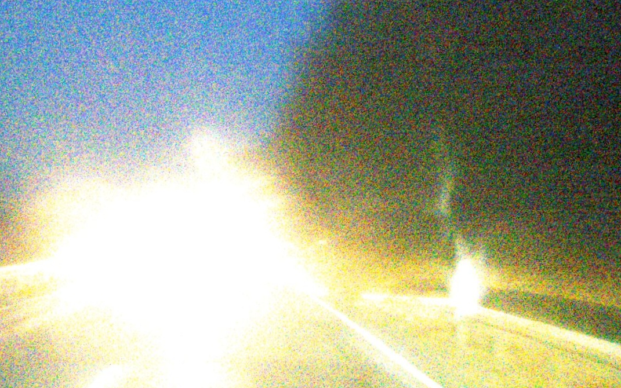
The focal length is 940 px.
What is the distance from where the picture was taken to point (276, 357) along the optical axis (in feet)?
38.6

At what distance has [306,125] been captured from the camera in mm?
52409

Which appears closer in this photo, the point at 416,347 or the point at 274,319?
the point at 416,347

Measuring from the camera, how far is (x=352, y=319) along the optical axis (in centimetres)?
1712

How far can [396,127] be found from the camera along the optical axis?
37461 millimetres

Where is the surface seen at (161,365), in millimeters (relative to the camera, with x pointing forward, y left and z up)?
(10600, 1711, -1880)

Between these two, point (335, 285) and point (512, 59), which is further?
point (335, 285)

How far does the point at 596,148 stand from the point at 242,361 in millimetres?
11161

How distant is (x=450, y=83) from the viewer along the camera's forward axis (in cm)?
3260

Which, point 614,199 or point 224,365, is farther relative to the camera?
point 614,199

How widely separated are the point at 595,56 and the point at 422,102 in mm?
13371

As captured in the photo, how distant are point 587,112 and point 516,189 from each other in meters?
3.76

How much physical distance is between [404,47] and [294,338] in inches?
665

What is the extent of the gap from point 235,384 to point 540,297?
6.13m

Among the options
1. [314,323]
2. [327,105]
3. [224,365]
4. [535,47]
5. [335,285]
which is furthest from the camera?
[327,105]

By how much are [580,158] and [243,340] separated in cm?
931

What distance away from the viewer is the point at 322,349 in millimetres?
12763

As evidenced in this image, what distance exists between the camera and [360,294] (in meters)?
22.8

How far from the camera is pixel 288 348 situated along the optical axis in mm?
12712

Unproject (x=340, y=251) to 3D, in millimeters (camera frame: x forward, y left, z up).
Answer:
(38720, -1231, -2272)

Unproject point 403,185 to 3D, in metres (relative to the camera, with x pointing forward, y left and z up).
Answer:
(39.79, -3.89, 0.32)

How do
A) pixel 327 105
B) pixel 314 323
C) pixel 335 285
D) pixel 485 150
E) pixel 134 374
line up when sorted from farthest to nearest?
pixel 327 105 > pixel 485 150 > pixel 335 285 > pixel 314 323 > pixel 134 374

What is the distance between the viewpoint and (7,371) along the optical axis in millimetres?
9944
